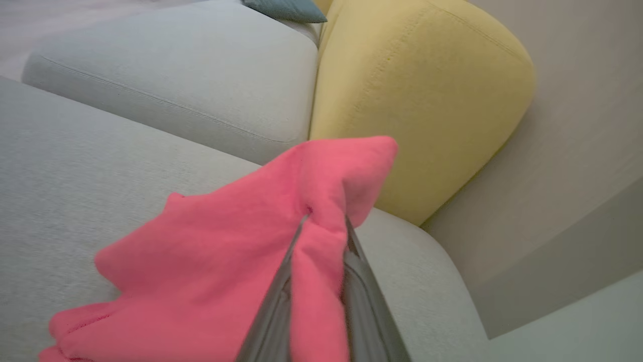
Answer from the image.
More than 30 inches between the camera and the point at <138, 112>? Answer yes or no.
no
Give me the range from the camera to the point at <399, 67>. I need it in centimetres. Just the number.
36.8
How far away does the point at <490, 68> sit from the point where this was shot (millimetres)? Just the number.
360
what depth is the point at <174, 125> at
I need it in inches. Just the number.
18.4
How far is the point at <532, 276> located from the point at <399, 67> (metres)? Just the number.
0.374
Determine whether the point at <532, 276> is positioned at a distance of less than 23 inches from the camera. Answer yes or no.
yes
